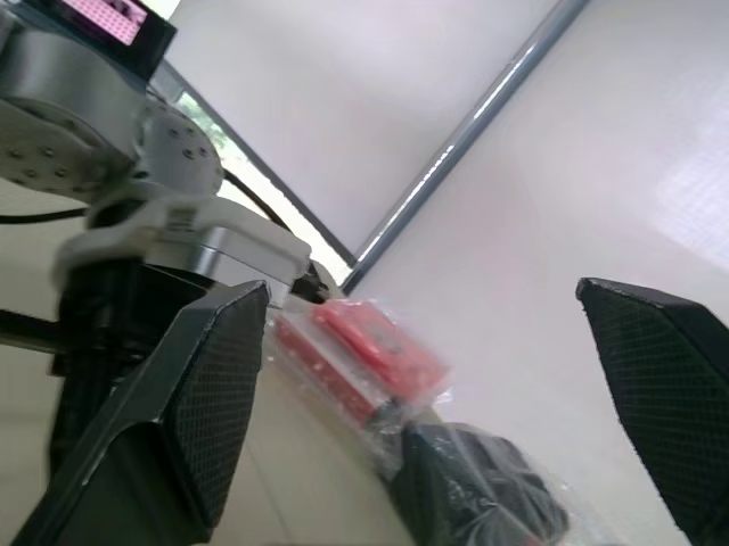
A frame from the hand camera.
- From the viewpoint of this shot, is the point at x=196, y=379 under 4 centimetres away?
- Nope
- In the actual world, the point at x=117, y=276 is how far from the point at x=196, y=379? No need to be exact. Say it as you would aloud.
- Twelve centimetres
- Depth to the point at x=699, y=421, please. No need to be exact. Say it as you would aloud.
- Seven centimetres
